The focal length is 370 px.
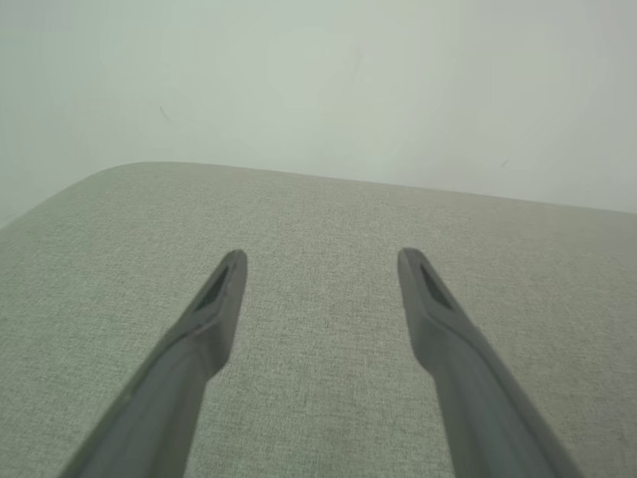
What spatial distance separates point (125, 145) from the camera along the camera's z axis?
0.71 m

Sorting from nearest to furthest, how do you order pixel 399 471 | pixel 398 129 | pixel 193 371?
pixel 193 371
pixel 399 471
pixel 398 129

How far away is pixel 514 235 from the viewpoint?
0.38 metres

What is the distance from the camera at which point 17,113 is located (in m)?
0.70

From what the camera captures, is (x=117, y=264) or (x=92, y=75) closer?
(x=117, y=264)

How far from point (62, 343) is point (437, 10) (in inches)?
24.48

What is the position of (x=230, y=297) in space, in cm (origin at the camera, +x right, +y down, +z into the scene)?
(-2.1, 1.4, 9.0)

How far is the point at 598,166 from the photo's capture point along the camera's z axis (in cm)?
63.6

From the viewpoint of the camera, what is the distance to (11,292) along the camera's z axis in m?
0.28

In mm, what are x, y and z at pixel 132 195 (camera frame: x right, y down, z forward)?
(-213, -50, 426)

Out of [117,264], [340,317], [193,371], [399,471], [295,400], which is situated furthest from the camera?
[117,264]

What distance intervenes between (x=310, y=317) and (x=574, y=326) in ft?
0.64

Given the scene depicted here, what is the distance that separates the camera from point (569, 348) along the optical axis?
25.3cm

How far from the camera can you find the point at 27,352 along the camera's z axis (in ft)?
0.75

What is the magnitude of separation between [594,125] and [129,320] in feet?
2.38

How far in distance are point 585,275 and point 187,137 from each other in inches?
25.20

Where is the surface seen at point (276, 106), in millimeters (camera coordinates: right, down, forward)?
(-71, -228, 647)

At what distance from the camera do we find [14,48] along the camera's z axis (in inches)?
25.31

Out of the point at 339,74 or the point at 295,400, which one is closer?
the point at 295,400

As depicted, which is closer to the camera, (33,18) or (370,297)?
(370,297)

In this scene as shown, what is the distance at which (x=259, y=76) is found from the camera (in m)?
0.63

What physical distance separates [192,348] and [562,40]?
2.291ft

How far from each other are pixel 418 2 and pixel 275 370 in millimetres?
566
